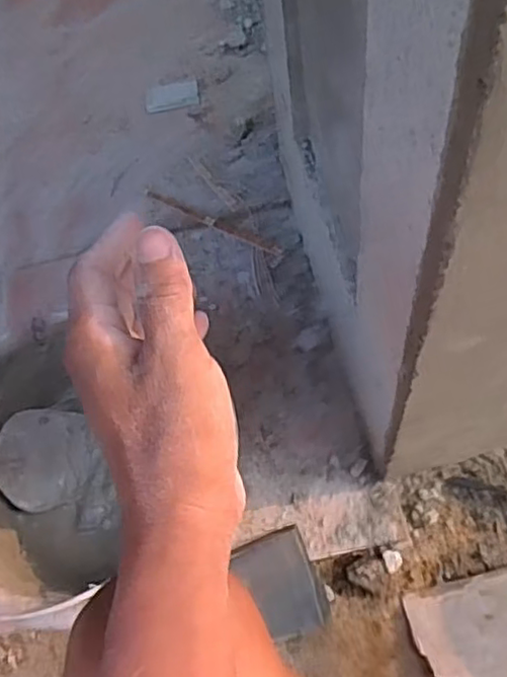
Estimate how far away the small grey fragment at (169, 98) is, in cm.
87.4
